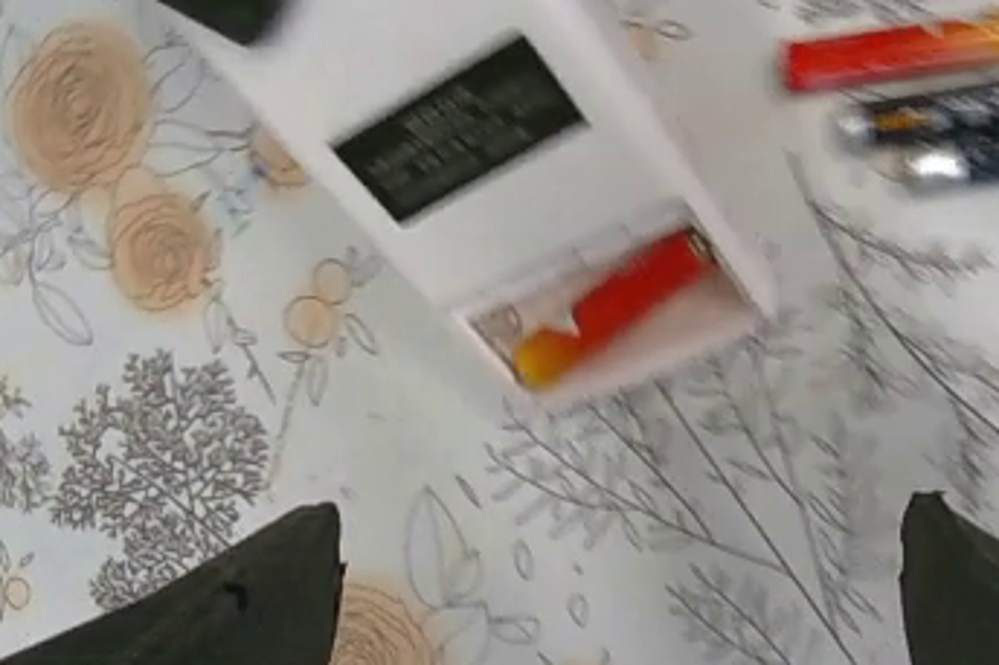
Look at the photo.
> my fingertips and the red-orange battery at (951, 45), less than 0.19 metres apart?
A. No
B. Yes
B
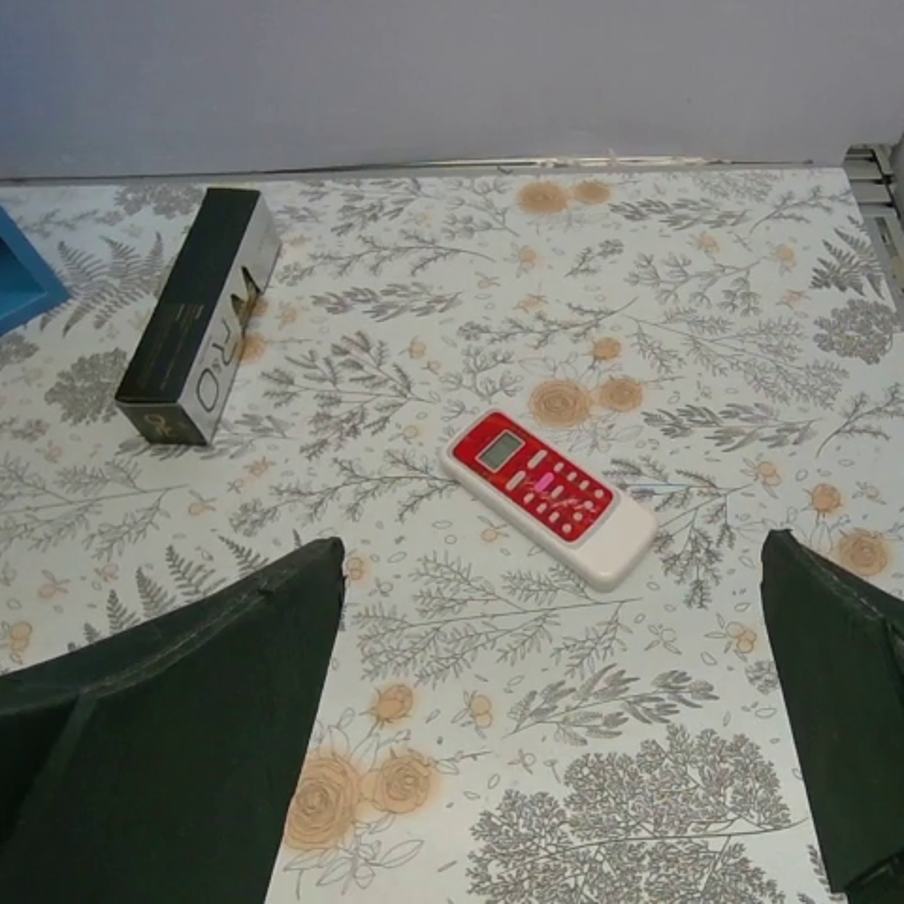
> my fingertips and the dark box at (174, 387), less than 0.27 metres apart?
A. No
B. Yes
A
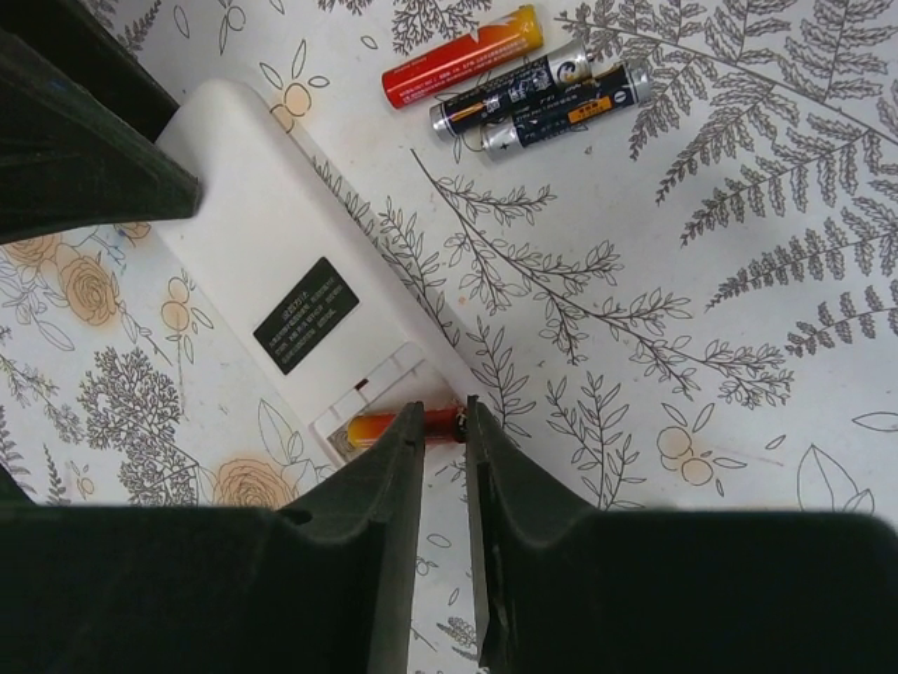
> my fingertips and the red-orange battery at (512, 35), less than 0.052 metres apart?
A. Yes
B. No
B
